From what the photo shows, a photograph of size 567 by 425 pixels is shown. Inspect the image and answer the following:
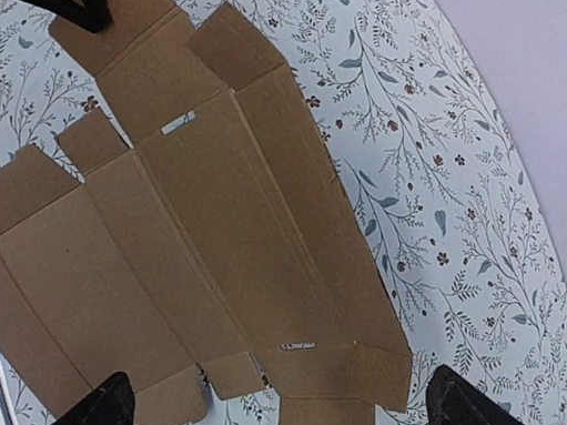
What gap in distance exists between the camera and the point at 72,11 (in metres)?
0.17

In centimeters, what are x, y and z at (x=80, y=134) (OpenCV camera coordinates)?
(-13.8, -5.2, 22.7)

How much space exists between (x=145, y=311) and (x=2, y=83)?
307mm

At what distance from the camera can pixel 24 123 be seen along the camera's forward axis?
0.33m

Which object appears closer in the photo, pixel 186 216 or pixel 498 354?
pixel 186 216

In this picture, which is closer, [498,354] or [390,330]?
[390,330]

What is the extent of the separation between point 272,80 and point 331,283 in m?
0.12

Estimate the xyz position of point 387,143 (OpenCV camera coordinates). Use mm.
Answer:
(125, -82, 438)

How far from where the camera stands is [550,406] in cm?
39.9

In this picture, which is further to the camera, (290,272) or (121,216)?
(121,216)

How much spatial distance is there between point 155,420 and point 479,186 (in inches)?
18.31

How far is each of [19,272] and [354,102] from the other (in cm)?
39.6

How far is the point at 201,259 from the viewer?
0.26 meters

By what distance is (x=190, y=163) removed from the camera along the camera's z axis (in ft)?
0.73

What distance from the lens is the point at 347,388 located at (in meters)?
0.25

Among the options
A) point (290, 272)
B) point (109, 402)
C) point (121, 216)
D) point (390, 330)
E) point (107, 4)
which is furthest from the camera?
point (121, 216)

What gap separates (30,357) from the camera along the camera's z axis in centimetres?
23.6

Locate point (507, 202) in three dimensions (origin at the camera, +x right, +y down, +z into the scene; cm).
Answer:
(31.6, -1.2, 47.1)

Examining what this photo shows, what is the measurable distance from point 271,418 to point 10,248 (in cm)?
26.6

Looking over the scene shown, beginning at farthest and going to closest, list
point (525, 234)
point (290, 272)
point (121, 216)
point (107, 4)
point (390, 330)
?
point (525, 234)
point (121, 216)
point (290, 272)
point (390, 330)
point (107, 4)

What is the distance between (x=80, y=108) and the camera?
34.7cm

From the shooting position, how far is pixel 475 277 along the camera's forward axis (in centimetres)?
41.8

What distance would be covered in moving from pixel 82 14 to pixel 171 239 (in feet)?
0.53
